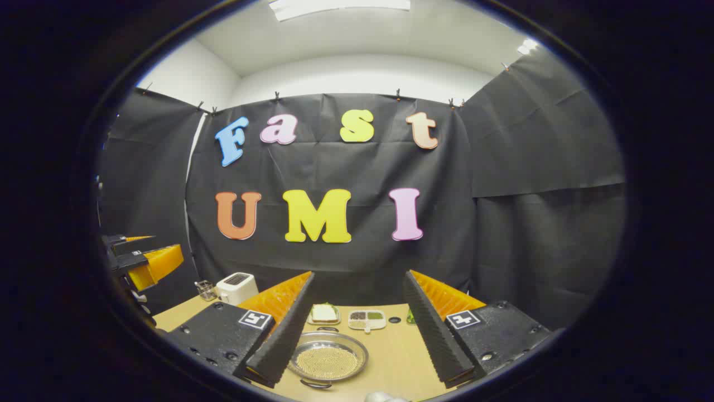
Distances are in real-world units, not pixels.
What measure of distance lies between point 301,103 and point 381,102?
54.0 cm

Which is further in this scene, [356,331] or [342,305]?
[342,305]

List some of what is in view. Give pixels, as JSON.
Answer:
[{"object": "pot", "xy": [329, 359]}, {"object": "wooden table", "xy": [393, 357]}]

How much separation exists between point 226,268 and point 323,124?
1.132 m

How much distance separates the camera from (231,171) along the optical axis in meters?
0.844

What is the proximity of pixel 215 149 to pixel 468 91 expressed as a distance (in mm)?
2020

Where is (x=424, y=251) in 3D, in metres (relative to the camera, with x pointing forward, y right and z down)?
(0.917, 0.366, 0.290)

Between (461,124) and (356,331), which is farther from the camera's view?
(461,124)

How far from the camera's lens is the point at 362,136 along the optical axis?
0.993 m

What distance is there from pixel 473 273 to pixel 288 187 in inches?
48.89

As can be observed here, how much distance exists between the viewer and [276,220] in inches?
36.70

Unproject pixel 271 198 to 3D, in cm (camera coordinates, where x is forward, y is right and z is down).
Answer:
(93.6, -49.3, -4.3)

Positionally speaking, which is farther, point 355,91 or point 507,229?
point 355,91

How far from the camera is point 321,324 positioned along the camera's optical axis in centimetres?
58.4

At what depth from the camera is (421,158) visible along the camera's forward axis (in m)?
0.974

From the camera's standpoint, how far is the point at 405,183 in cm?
96.3

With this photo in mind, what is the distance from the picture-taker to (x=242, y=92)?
0.912 metres

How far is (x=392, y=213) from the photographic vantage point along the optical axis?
37.15 inches
